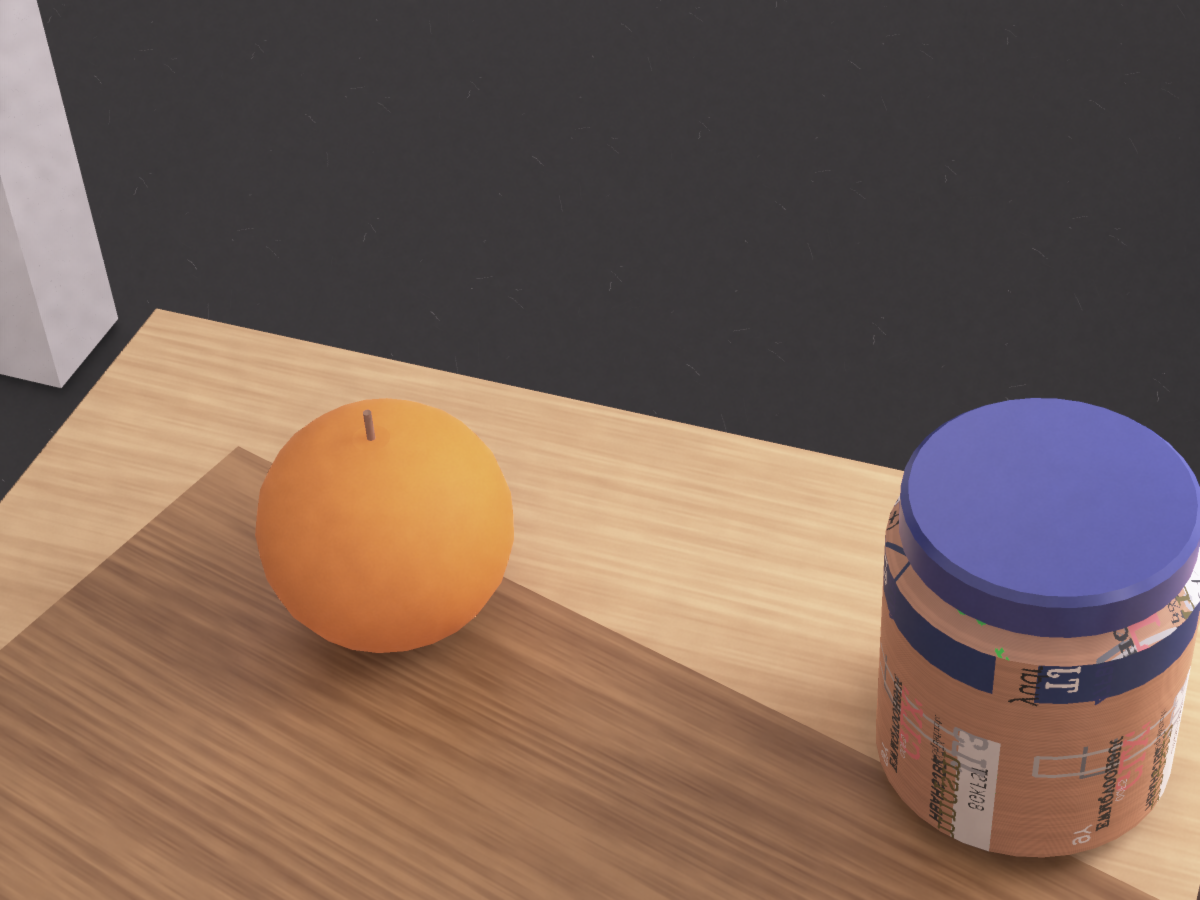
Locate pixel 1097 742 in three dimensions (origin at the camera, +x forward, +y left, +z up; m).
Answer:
(0.592, -0.131, -0.077)

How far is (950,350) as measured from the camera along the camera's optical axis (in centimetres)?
214.8

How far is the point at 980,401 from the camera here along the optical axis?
6.868 ft

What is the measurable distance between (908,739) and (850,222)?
171.8 centimetres

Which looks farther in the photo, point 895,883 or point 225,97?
point 225,97

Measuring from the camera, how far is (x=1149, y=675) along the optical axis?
0.582 metres

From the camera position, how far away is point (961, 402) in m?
2.094

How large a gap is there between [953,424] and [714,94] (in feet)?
6.280

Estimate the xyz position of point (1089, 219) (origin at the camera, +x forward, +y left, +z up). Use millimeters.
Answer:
(2285, -497, 234)

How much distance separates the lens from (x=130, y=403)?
0.793m

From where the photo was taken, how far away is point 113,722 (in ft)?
2.248

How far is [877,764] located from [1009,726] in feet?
0.251

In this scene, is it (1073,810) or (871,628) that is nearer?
(1073,810)

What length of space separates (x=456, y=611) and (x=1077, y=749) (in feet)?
0.617

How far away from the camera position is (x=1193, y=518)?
0.577 metres

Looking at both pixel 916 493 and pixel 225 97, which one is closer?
pixel 916 493

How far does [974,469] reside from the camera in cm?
59.5

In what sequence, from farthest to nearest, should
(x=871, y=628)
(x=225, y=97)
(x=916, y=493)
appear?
(x=225, y=97) > (x=871, y=628) > (x=916, y=493)

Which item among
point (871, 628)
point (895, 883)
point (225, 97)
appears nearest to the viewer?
point (895, 883)

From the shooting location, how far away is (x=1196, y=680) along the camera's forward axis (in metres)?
0.675

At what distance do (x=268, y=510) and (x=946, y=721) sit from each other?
8.28 inches

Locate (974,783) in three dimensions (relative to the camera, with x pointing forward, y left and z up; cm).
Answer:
(61.0, -10.1, -9.0)
